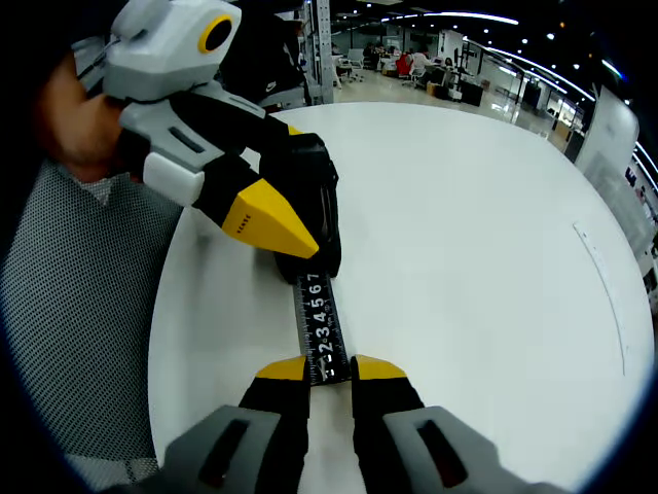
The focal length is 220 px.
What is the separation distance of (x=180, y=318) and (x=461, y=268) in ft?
0.776

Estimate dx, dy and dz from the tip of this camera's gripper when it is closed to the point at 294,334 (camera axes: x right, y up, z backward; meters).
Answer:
(-0.029, 0.008, -0.010)

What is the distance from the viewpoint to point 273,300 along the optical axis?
15.1 cm

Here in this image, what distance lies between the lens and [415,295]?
5.80 inches

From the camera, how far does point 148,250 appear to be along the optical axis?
0.585 feet

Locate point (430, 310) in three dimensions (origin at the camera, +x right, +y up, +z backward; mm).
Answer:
(70, -40, -140)

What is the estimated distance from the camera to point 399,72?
3.298 meters

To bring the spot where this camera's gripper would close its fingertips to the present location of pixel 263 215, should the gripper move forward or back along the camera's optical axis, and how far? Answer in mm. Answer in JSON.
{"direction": "back", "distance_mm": 31}

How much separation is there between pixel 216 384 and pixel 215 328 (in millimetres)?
42

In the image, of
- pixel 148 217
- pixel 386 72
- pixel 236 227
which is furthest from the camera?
pixel 386 72

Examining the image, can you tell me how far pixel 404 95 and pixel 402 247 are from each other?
12.891 feet

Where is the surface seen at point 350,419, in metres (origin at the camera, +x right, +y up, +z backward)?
(0.011, -0.098, -0.102)

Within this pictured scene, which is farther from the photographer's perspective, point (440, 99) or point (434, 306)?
point (440, 99)

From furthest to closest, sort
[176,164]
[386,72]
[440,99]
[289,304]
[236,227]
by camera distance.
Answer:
[386,72], [440,99], [289,304], [236,227], [176,164]

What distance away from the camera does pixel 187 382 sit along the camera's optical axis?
0.367ft

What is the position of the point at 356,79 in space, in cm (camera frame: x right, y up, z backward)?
(49.8, 358.7, -340.1)

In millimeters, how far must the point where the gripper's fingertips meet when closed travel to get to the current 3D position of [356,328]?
21

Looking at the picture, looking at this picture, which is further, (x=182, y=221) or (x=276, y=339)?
(x=182, y=221)

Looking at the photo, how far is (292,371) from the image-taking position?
0.286 ft

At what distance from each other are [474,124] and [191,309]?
2.101 ft

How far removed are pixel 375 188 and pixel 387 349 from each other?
15.9 cm

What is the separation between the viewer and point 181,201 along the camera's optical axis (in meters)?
0.082

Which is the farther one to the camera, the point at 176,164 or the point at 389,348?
the point at 389,348

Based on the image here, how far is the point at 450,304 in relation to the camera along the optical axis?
0.141 meters

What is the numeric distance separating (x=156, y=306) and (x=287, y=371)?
15.4 centimetres

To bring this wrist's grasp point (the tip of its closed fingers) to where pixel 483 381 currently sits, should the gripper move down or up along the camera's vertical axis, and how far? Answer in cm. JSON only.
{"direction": "down", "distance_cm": 2.7}

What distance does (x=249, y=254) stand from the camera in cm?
17.6
